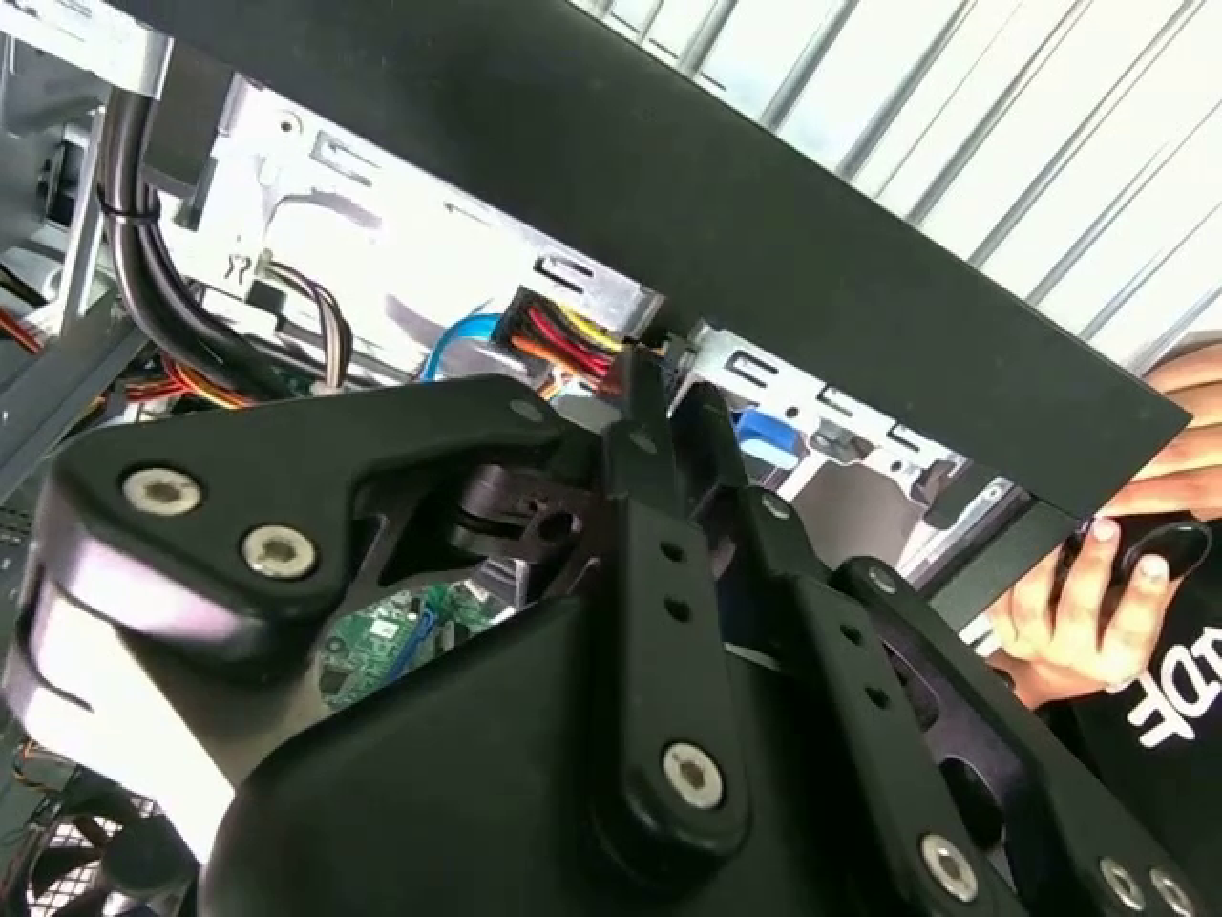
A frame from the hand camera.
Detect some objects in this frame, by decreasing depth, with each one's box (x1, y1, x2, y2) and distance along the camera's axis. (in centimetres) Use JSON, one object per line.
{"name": "green circuit board", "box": [319, 583, 498, 709], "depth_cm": 42.3}
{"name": "black computer fan", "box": [6, 776, 197, 917], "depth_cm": 34.7}
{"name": "black cable bundle", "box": [99, 90, 290, 401], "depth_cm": 18.6}

